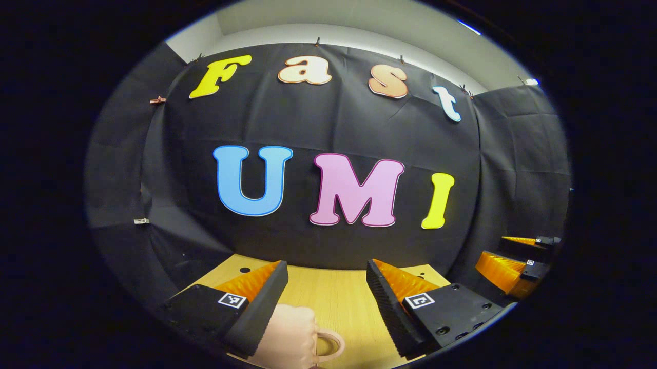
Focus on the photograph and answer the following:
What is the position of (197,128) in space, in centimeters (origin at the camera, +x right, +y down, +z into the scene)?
(-61.5, -31.4, 52.5)

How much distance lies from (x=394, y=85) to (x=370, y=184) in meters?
0.540

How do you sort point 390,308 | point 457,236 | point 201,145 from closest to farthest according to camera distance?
1. point 390,308
2. point 201,145
3. point 457,236

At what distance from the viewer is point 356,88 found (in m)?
0.580

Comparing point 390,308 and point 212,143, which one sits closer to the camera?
point 390,308

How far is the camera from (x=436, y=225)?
671 millimetres

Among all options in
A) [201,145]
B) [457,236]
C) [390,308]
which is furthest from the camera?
[457,236]

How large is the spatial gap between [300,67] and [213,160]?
1.968 ft

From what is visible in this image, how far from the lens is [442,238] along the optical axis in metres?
0.700

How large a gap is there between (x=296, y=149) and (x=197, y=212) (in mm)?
603

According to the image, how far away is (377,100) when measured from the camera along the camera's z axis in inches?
23.17

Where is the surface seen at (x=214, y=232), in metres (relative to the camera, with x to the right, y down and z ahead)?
(-0.579, 0.247, 0.649)

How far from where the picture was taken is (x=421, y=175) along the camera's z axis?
0.627m

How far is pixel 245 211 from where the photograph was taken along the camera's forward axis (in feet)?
1.971

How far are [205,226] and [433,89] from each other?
1.416 m

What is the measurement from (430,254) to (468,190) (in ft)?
1.437

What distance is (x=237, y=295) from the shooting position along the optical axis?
6.8 centimetres

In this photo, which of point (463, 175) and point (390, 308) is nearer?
point (390, 308)

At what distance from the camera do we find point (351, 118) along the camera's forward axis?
1.935 feet

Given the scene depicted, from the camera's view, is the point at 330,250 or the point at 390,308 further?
the point at 330,250

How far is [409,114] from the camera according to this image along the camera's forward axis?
0.599 metres

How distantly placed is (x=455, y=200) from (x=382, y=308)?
812 millimetres

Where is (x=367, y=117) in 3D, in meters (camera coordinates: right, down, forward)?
(0.139, -0.317, 0.592)
